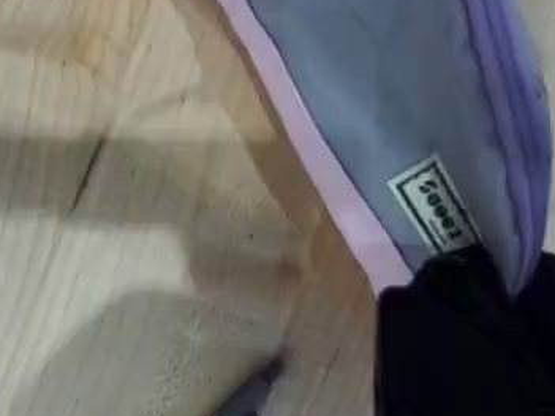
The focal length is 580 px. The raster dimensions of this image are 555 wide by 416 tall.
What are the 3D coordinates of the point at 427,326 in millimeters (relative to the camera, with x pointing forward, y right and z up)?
(143, 38, -30)

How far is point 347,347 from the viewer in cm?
24.4

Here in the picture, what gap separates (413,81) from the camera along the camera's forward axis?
6.89 inches

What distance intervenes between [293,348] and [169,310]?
0.052 meters

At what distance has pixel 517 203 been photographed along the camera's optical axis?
0.161m

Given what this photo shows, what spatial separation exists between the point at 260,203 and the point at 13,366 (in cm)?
10.6

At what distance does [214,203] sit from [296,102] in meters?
0.054

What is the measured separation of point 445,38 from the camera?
0.540 feet

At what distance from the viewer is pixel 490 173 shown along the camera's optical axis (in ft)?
0.539

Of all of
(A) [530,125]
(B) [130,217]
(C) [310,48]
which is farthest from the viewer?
(B) [130,217]

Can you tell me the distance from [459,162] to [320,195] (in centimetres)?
8.3

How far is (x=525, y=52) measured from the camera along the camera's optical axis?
0.159m

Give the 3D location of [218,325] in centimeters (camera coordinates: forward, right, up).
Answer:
(23.4, -2.3, -4.7)

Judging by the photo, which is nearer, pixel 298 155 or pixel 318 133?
pixel 318 133

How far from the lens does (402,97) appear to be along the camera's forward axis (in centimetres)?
18.1

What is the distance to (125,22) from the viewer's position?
0.775 feet

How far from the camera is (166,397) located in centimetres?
22.8

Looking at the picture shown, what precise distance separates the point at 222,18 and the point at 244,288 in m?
0.111

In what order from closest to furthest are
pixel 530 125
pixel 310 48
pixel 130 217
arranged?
1. pixel 530 125
2. pixel 310 48
3. pixel 130 217

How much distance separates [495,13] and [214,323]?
0.153m

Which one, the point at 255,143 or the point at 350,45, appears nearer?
the point at 350,45

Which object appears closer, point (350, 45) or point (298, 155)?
point (350, 45)

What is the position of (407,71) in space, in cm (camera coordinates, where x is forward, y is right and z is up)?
(17.6, 4.0, 4.2)
